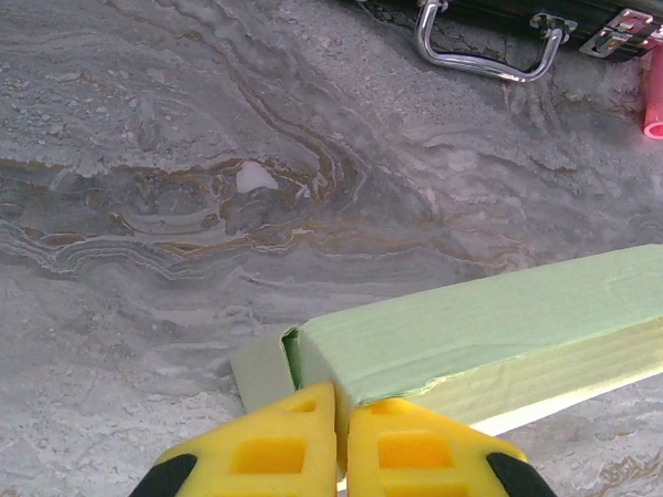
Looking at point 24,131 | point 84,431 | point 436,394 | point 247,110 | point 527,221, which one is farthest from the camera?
point 527,221

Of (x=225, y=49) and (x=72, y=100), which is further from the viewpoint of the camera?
(x=225, y=49)

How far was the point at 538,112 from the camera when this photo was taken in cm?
30.8

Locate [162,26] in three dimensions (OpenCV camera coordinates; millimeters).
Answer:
(-94, -124, 239)

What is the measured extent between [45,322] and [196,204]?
0.274 ft

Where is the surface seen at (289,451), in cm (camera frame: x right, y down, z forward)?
(-0.7, 3.3, 7.1)

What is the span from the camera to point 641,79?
1.163 feet

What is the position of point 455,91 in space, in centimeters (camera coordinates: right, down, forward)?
(8.3, -10.5, 29.0)

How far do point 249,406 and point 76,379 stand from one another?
0.242ft

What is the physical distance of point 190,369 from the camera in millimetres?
196

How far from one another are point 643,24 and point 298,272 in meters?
0.298

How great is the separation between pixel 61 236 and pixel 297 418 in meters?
0.172

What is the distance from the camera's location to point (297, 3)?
0.271 meters

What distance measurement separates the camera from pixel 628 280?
0.135m

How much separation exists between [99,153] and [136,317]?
8.3 centimetres

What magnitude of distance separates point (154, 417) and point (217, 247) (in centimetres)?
8.1

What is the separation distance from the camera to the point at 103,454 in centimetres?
17.8

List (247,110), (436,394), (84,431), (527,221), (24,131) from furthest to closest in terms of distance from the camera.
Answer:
(527,221) → (247,110) → (24,131) → (84,431) → (436,394)

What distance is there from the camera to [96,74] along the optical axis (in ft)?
0.724

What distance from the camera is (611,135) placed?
1.065 feet

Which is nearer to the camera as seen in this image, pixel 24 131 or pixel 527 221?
pixel 24 131

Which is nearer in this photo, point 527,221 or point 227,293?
point 227,293

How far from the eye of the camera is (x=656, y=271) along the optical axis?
14.0cm
